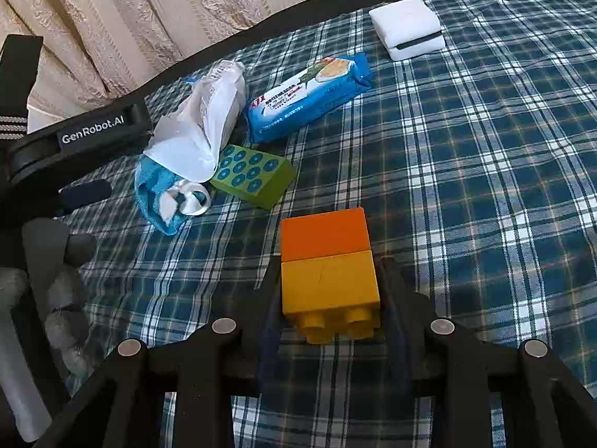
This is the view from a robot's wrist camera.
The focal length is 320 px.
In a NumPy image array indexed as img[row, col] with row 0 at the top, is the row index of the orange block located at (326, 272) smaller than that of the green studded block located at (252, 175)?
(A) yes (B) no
B
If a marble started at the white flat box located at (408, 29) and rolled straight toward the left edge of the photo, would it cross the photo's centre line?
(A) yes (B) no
A
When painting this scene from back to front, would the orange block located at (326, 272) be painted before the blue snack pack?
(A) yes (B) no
B
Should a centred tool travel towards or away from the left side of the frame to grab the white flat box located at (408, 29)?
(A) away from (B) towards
A
